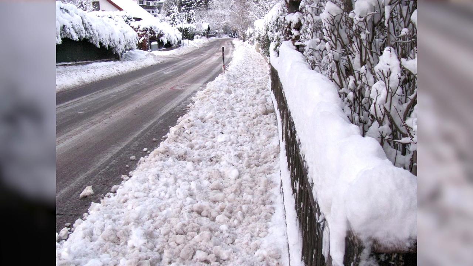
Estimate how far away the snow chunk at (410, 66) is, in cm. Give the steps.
Edges: (416, 56), (416, 74)
Actual size ~ 6.6 cm
Size in pixels = 74 - 56 = 18 px
Focal length ~ 370 px
Depth = focal length * actual size / size in pixels = 370 * 6.6 / 18 = 135.7 cm
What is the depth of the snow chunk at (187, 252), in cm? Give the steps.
Edges: (186, 244), (186, 260)
Actual size ~ 12.7 cm
Size in pixels = 260 - 244 = 16 px
Depth = focal length * actual size / size in pixels = 370 * 12.7 / 16 = 293.7 cm
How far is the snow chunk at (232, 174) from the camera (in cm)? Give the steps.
Edges: (223, 173), (239, 173)
Actual size ~ 19.7 cm
Size in pixels = 239 - 223 = 16 px
Depth = focal length * actual size / size in pixels = 370 * 19.7 / 16 = 455.6 cm
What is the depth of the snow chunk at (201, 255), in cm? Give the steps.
Edges: (193, 256), (208, 255)
Actual size ~ 11.8 cm
Size in pixels = sqrt((208 - 193)**2 + (256 - 255)**2) = 15 px
Depth = focal length * actual size / size in pixels = 370 * 11.8 / 15 = 291.1 cm
